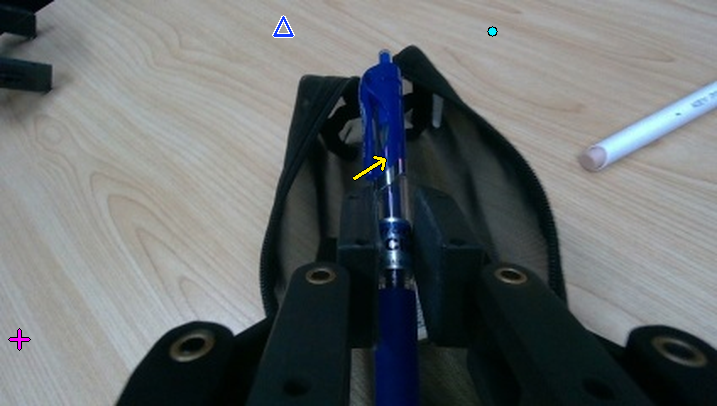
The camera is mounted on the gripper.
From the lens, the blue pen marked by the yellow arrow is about 13.0 centimeters away.
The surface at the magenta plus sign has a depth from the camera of 20.4 centimeters.
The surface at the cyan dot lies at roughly 25.7 centimeters from the camera.
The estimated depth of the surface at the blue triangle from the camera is 29.8 centimeters.
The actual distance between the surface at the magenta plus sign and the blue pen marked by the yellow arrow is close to 23.1 centimeters.
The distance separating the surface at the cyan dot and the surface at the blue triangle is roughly 16.3 centimeters.
